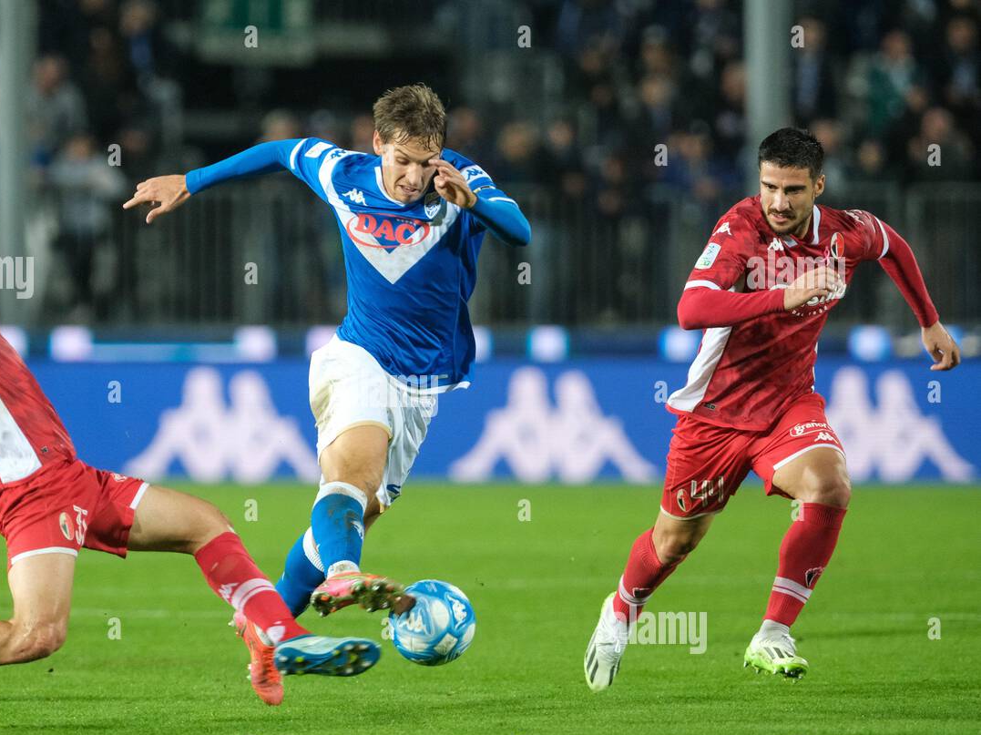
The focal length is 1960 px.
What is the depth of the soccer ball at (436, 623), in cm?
687.1
